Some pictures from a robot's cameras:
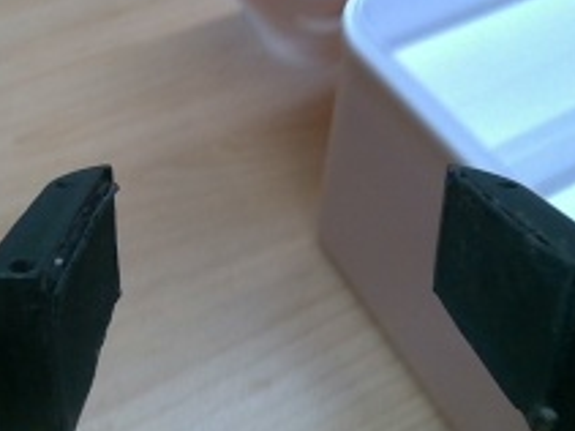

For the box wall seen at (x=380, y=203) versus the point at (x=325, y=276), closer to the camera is the box wall seen at (x=380, y=203).
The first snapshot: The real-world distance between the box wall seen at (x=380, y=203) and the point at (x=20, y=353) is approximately 17 centimetres.
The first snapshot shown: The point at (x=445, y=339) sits 23 centimetres from the camera.
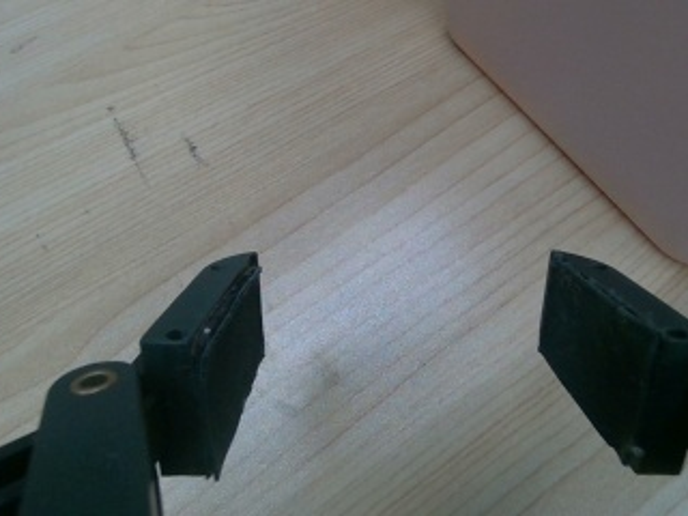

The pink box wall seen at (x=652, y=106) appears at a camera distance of 13 centimetres.
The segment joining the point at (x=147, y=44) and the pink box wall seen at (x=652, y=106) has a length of 19 centimetres.
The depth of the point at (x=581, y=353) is 9 centimetres.
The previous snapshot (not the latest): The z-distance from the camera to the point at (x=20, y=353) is 7 centimetres.
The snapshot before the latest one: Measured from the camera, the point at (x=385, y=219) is 23 centimetres away.
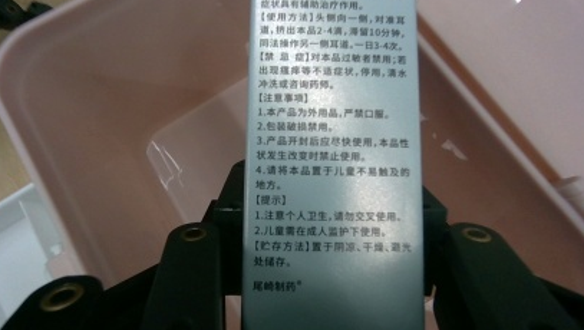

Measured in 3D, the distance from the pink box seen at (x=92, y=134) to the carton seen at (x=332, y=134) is 16 centimetres.
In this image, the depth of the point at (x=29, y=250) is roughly 23 centimetres.
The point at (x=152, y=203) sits 22 centimetres from the camera.
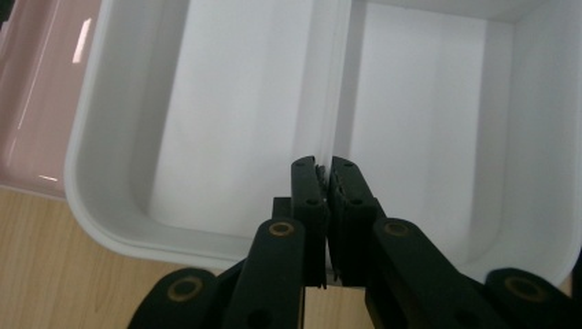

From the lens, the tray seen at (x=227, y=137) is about 18 centimetres away.
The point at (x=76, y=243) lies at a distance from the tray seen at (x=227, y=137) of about 24 centimetres.
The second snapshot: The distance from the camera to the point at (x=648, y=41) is 12 centimetres.
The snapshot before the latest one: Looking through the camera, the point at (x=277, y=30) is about 7 centimetres away.
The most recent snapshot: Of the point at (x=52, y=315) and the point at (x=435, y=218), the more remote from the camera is the point at (x=52, y=315).
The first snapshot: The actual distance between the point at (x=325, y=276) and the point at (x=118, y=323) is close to 10 centimetres.
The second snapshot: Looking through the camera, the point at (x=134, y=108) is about 19 centimetres away.
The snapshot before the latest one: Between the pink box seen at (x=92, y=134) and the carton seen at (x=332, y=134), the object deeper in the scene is the pink box.
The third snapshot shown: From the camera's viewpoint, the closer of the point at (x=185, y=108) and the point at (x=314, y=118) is the point at (x=314, y=118).
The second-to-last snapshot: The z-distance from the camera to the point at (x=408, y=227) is 7 centimetres.
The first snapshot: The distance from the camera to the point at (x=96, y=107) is 33 centimetres.
